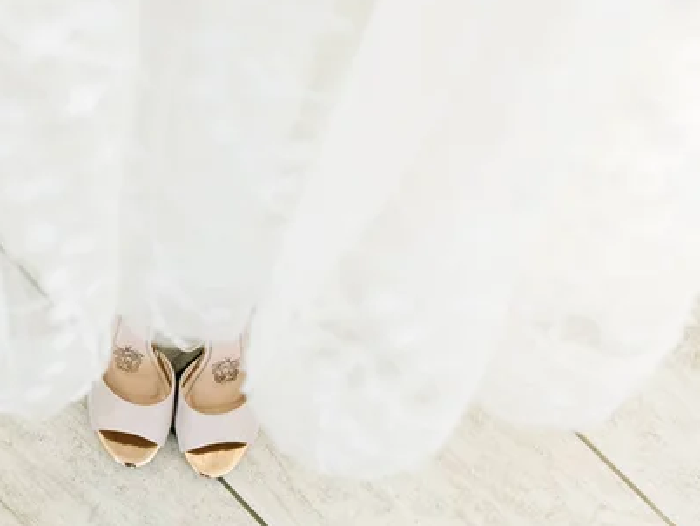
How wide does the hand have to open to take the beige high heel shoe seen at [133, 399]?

About 0.3 ft.

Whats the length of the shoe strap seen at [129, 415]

About 0.3 ft.

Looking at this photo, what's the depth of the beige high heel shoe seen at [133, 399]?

About 5.3 ft.

